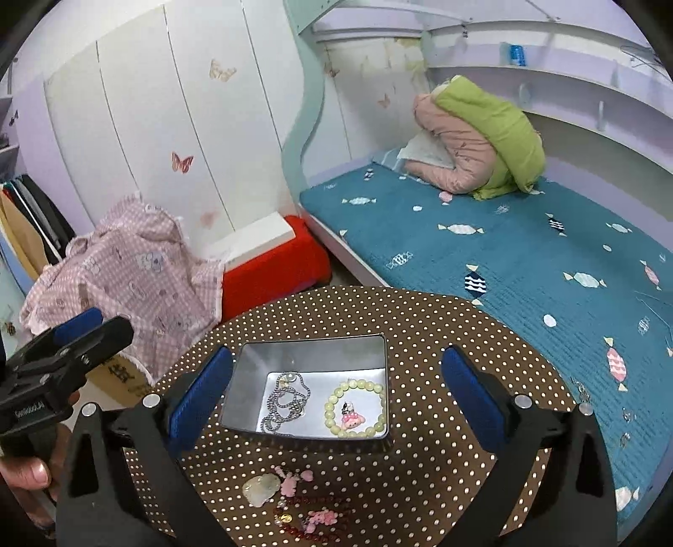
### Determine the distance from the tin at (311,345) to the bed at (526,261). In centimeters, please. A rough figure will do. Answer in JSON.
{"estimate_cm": 78}

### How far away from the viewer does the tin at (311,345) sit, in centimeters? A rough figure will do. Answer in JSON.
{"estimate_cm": 24}

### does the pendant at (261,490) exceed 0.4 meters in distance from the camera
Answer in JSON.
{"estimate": false}

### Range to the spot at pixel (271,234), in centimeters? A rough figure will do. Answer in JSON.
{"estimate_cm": 124}

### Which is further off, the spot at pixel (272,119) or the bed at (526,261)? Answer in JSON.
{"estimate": "spot at pixel (272,119)"}

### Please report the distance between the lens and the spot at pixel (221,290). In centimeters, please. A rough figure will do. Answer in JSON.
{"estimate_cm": 113}

